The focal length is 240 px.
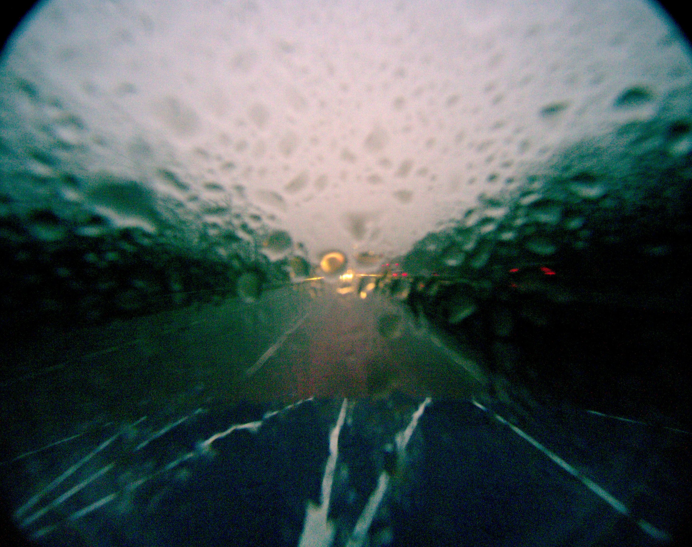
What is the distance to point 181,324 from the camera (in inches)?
356

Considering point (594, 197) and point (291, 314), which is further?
point (594, 197)

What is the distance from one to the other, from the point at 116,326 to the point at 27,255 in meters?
20.4

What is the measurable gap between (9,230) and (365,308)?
2779 cm

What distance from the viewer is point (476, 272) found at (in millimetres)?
68873

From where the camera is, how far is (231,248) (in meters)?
57.5

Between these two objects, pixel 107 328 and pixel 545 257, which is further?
pixel 545 257

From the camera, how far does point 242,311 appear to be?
1207 cm

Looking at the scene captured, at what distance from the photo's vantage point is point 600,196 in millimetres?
39527

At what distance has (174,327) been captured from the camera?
8.73 meters

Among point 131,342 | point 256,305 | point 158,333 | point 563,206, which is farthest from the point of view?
point 563,206

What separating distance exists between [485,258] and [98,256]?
7450 cm

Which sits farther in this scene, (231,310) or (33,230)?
(33,230)

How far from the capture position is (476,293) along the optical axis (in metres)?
7.57

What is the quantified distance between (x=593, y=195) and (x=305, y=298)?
50496 millimetres

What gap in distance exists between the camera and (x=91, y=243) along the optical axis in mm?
27726

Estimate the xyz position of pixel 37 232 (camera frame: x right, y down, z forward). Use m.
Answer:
(-24.51, -3.47, 19.21)

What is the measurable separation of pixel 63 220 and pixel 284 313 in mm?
44394

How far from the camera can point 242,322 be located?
29.4 feet

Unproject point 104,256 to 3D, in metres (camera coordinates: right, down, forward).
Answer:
(-27.25, -2.19, 27.23)

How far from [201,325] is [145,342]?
2.17m

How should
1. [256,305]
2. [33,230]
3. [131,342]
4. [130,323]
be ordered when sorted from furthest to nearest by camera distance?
[33,230], [256,305], [130,323], [131,342]

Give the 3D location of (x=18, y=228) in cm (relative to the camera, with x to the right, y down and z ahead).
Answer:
(-2615, -379, 1931)
